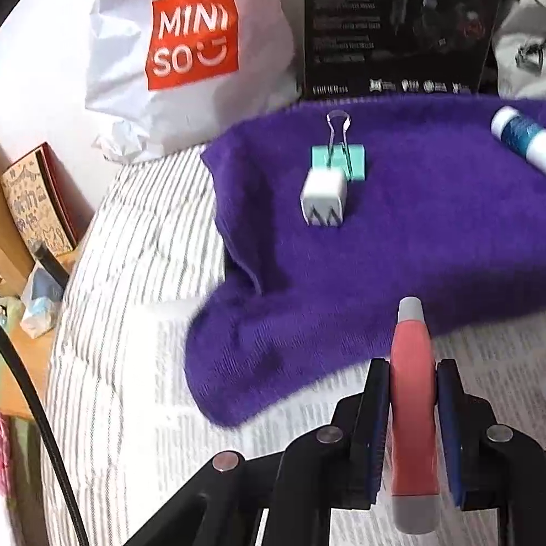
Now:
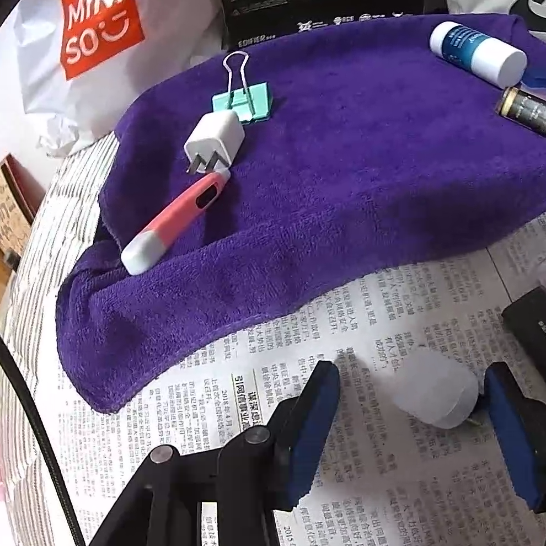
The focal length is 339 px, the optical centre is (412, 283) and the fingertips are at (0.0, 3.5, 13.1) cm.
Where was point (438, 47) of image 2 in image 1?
[498, 131]
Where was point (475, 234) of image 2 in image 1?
[535, 301]
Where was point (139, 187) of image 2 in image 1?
[253, 224]
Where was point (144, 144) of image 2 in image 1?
[249, 181]
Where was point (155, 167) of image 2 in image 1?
[258, 204]
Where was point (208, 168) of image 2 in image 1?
[323, 222]
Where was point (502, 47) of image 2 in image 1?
out of view
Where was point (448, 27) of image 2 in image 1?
[509, 115]
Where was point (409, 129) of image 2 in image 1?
[482, 205]
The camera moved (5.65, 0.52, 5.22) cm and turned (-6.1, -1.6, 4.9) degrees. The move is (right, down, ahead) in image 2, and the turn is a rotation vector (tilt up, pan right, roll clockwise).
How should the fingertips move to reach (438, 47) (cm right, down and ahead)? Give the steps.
Match in image 1: (498, 131)
Lens distortion: too large to triangulate
Estimated depth ≈ 22.4 cm
Right of the camera ≈ 2.1 cm
Down from the camera ≈ -19.0 cm
Offset = (right, down, depth) − fingertips = (2.1, -19.0, 22.4) − (0.0, 3.5, 13.1) = (2.1, -22.5, 9.3) cm
Is that point where the fingertips would close? no
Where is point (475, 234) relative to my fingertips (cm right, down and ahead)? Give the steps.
Match in image 1: (535, 301)
Lens distortion: too large to triangulate
Estimated depth ≈ 14.5 cm
Right of the camera = (x − centre x) × depth ÷ focal length = (475 − 412) × 14.5 ÷ 339 = 2.7 cm
Down from the camera = (y − centre y) × depth ÷ focal length = (234 − 283) × 14.5 ÷ 339 = -2.1 cm
Offset = (right, down, depth) − fingertips = (2.7, -2.1, 14.5) − (0.0, 3.5, 13.1) = (2.7, -5.6, 1.4) cm
Is that point where the fingertips would close? no
